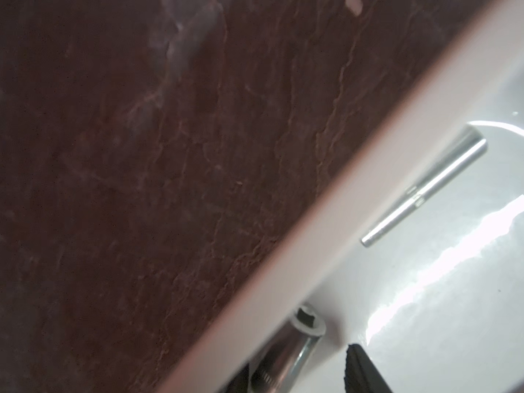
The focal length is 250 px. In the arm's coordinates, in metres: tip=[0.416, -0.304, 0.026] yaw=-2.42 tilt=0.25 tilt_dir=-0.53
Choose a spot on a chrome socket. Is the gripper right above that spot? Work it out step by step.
Chrome socket: at (286, 365)
Going straight down, the gripper lands at: (296, 357)
Offset right in the image: about -0.003 m
Offset up in the image: about 0.003 m
Image right, in the arm's axes = (cos(yaw), sin(yaw)) = (cos(-2.42), sin(-2.42)) = (-0.751, -0.661)
Image up, in the arm's axes = (-sin(yaw), cos(yaw)) = (0.661, -0.751)
Move = offset right * image right + offset up * image up = -0.003 * (-0.751, -0.661) + 0.003 * (0.661, -0.751) = (0.004, 0.000) m
Goal = tip + move = (0.416, -0.304) + (0.004, 0.000) = (0.420, -0.304) m
Length of the move = sqrt(0.004^2 + 0.000^2) = 0.004 m
Lined up (within 0.02 m)? 0.004 < 0.02, so yes
